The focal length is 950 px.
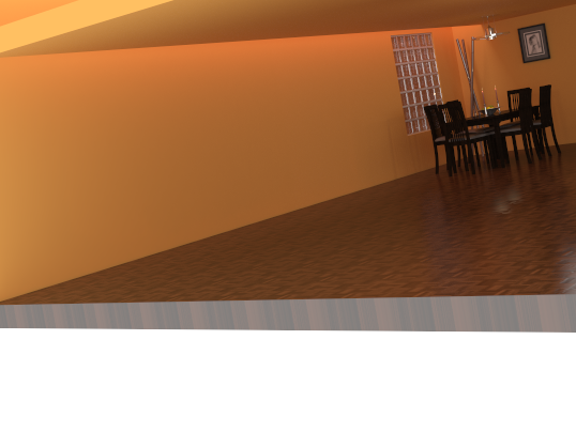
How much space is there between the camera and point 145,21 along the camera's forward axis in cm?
593

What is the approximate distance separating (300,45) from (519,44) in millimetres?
3724

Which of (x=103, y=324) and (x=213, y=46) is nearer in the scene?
(x=103, y=324)

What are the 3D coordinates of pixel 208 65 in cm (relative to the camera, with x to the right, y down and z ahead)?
(-75, -141, 883)

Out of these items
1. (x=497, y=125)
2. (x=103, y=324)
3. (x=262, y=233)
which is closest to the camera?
(x=103, y=324)

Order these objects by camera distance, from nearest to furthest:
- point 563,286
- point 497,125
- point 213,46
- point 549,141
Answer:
point 563,286 → point 213,46 → point 497,125 → point 549,141

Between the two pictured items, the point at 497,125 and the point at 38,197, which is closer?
the point at 38,197

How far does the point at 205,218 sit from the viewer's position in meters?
8.65

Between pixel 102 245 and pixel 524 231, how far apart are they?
11.1 feet

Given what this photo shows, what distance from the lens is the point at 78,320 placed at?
6.18 meters

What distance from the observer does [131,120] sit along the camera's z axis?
799 centimetres

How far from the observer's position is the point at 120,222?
7.82 meters

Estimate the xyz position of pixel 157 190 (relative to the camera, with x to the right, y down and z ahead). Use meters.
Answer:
(-1.13, -0.22, 8.19)

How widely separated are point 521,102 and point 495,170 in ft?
2.66

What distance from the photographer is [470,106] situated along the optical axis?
12.6m

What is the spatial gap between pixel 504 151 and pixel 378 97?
61.7 inches

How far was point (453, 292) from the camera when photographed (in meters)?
4.62

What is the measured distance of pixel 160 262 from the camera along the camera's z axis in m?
7.49

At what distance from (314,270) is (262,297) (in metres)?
0.71

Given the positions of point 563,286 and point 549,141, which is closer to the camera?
point 563,286

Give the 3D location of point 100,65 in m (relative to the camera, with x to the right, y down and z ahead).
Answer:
(-1.56, -1.25, 7.75)

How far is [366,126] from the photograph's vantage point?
11.0m

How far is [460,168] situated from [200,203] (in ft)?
13.0
